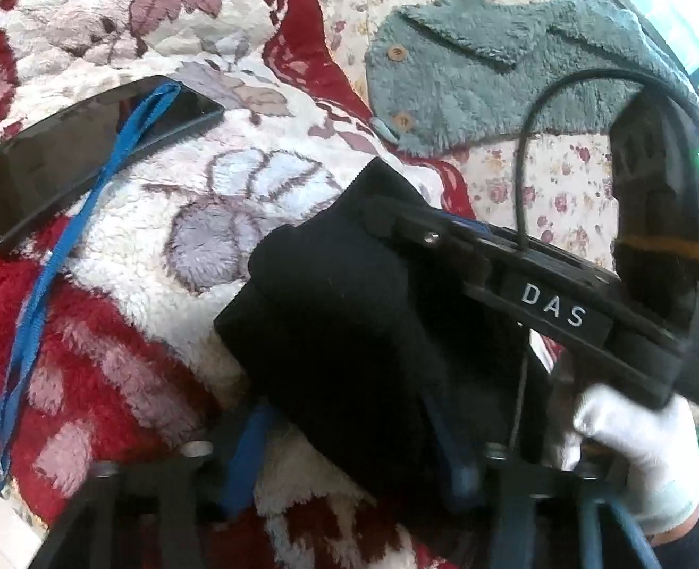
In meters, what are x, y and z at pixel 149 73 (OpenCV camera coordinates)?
(-0.158, -0.175, 0.188)

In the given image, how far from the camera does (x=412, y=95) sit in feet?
1.304

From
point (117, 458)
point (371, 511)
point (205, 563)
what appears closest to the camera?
point (205, 563)

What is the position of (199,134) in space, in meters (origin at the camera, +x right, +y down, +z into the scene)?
(-0.089, -0.091, 0.167)

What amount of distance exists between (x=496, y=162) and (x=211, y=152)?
39.3 cm

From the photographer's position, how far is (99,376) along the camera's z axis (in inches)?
3.28

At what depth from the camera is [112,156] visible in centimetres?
11.4

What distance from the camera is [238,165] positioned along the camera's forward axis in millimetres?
169

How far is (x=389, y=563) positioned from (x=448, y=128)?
44.5 cm

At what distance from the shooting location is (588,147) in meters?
0.396

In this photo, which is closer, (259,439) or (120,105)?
(259,439)

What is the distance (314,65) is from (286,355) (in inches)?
16.98

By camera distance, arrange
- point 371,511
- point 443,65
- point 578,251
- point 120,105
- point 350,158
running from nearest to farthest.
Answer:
1. point 371,511
2. point 120,105
3. point 350,158
4. point 443,65
5. point 578,251

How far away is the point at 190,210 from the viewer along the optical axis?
0.136 metres

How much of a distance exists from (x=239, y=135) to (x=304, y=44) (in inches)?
12.04

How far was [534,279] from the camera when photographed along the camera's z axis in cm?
8.6

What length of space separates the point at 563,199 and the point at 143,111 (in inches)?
20.41

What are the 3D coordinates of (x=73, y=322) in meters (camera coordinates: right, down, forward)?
(-0.097, 0.011, 0.085)

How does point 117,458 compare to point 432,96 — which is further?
point 432,96

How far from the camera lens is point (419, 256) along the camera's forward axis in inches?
5.12

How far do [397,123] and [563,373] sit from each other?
15.47 inches

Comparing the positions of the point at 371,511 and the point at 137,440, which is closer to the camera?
the point at 137,440

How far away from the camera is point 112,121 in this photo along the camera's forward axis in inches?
4.91
